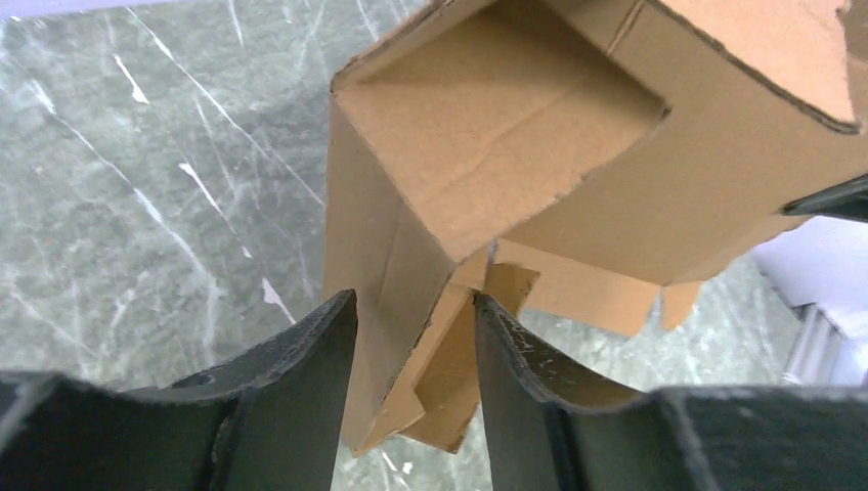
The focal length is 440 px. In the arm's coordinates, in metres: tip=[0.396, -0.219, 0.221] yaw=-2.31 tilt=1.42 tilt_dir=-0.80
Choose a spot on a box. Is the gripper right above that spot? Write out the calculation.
Box: pixel (601, 132)
Where the gripper would land: (414, 300)
Gap right in the image ~ 0.013 m
Gap up in the image ~ 0.011 m
Image right, in the arm's axes = (cos(yaw), sin(yaw)) = (cos(-2.31), sin(-2.31)) = (-0.674, -0.739)
Image up, in the arm's axes = (-sin(yaw), cos(yaw)) = (0.739, -0.674)
Move = gap right * image right + gap up * image up = 0.013 * (-0.674, -0.739) + 0.011 * (0.739, -0.674) = (-0.001, -0.017) m
Target = tip + move = (0.396, -0.219) + (-0.001, -0.017) = (0.395, -0.236) m
Distance to move = sqrt((-0.001)**2 + (-0.017)**2) = 0.017 m
Lined up (within 0.02 m)? 0.017 < 0.02, so yes
